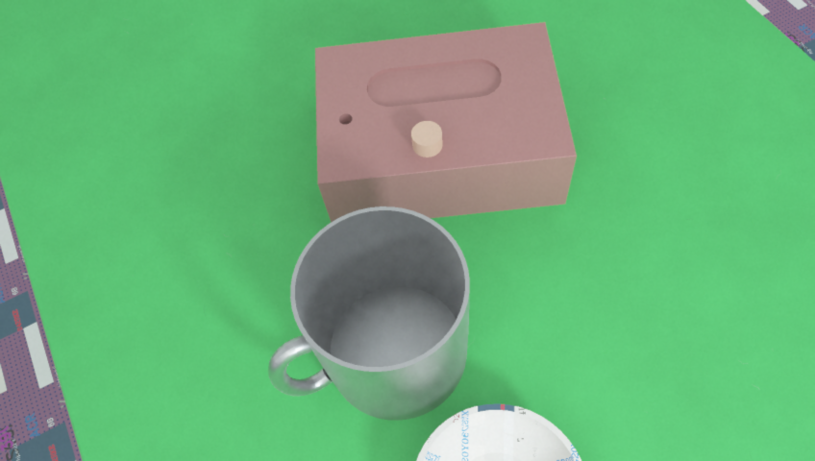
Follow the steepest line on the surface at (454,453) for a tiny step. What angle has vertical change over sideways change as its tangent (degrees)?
44 deg
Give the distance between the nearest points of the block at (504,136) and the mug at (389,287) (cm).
4.9 cm
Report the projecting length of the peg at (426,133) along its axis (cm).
1.3 cm
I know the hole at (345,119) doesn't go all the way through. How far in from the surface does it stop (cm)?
0.8 cm
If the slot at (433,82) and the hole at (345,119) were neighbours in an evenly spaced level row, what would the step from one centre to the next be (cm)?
6.6 cm
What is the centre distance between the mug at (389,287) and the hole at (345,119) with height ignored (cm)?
14.6 cm
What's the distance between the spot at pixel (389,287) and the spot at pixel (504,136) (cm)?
12.5 cm
